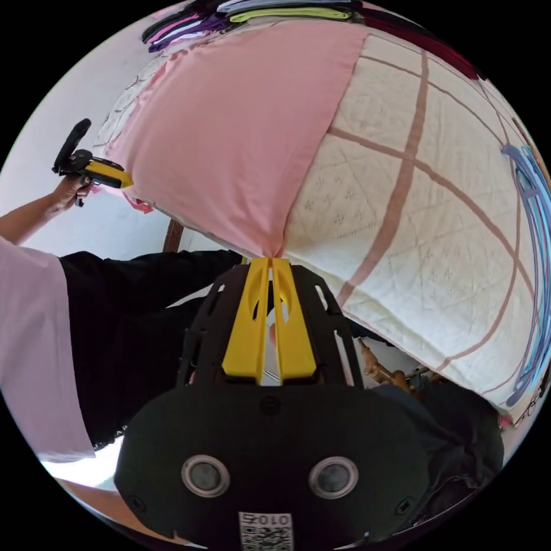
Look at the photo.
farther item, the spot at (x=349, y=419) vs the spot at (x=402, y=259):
The spot at (x=402, y=259).
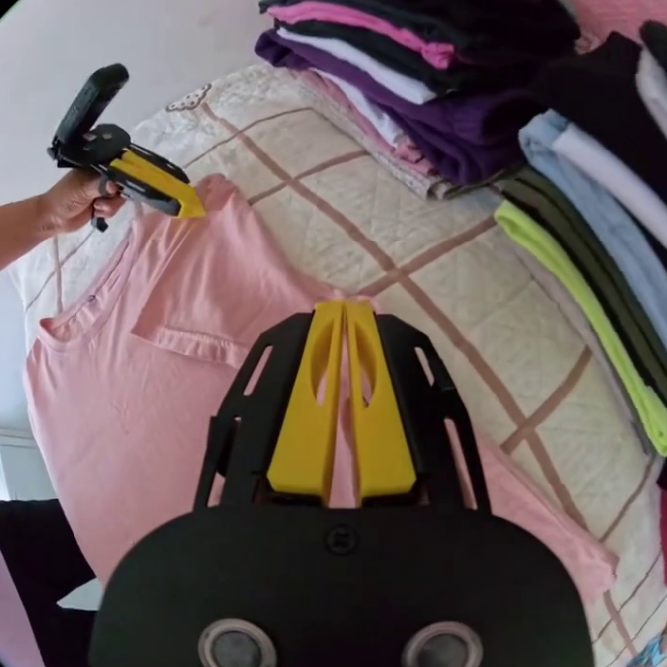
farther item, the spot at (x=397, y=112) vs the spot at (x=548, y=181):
The spot at (x=397, y=112).
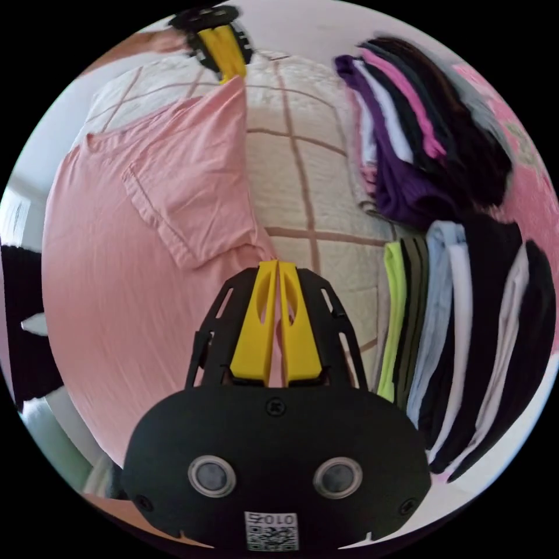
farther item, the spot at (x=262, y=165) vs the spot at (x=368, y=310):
The spot at (x=368, y=310).
